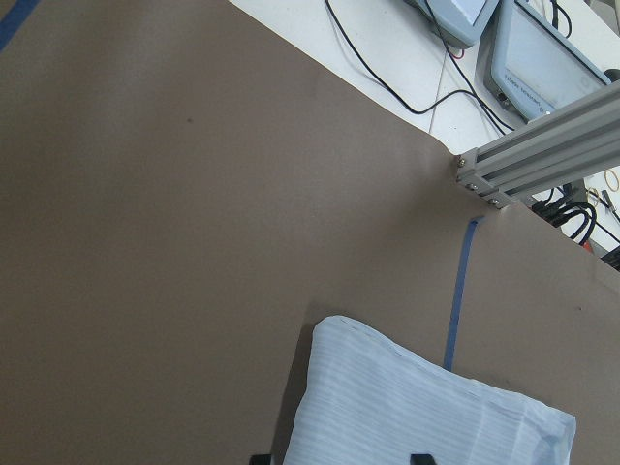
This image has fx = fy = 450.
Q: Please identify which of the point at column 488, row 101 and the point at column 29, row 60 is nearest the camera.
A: Looks like the point at column 29, row 60.
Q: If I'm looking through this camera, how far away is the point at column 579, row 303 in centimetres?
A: 51.1cm, roughly.
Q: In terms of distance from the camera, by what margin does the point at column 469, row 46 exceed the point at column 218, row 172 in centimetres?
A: The point at column 469, row 46 sits 34.4cm further back.
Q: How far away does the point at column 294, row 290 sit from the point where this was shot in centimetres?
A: Close to 33.4cm.
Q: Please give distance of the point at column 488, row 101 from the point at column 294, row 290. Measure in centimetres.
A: Roughly 52.6cm in a straight line.
